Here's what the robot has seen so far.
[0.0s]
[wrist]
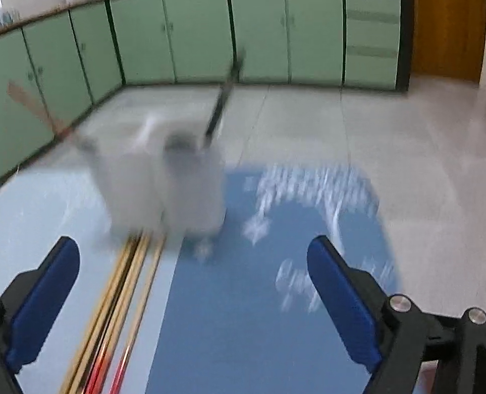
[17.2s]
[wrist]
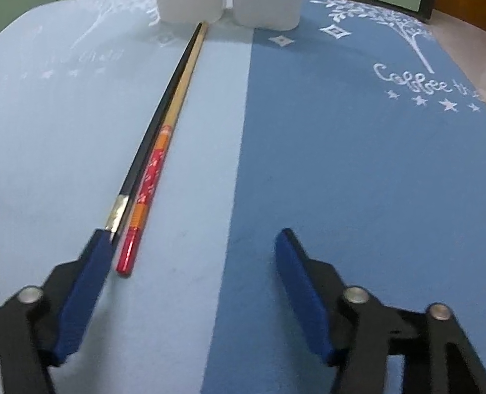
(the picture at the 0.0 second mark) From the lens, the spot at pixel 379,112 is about 1.67 m away.
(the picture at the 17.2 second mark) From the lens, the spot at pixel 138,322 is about 0.12 m away.
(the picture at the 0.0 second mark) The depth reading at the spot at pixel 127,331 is 0.25 m.
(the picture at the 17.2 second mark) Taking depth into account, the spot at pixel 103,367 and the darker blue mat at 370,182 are 0.16 m apart.
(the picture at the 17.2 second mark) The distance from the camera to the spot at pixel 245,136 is 0.18 m.
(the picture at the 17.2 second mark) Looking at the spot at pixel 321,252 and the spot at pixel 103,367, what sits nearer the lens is the spot at pixel 103,367.
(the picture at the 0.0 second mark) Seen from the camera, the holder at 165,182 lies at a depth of 0.30 m.
